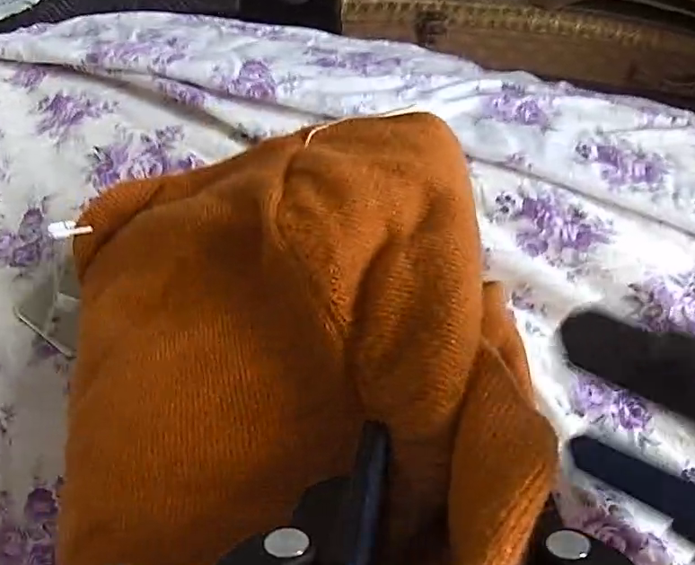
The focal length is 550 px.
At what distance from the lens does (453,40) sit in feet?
1.575

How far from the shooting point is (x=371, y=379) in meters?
0.111

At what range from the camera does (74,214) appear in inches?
10.92

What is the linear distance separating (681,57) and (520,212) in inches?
16.13

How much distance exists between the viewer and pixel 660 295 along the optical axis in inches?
9.84

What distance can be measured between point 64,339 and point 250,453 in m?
0.158

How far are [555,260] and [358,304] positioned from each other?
0.600 ft

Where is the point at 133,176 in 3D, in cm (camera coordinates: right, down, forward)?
(-12.2, -6.0, 29.2)

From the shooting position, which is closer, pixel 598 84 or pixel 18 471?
pixel 18 471

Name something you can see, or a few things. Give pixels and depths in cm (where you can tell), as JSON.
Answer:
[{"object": "white tag", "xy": [69, 230]}, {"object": "woven brown chest", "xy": [567, 37], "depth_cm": 48.2}, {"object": "orange knitted garment", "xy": [289, 324], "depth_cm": 12.6}]

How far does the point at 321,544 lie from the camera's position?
0.258 feet

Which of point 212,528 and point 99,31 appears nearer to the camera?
point 212,528

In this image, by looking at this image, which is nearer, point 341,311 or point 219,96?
point 341,311

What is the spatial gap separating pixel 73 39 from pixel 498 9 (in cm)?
37.2

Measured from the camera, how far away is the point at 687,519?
144 millimetres

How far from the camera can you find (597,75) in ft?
1.678

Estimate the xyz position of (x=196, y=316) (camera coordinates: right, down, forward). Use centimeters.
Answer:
(-3.8, 0.8, 13.5)

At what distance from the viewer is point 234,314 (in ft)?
0.435
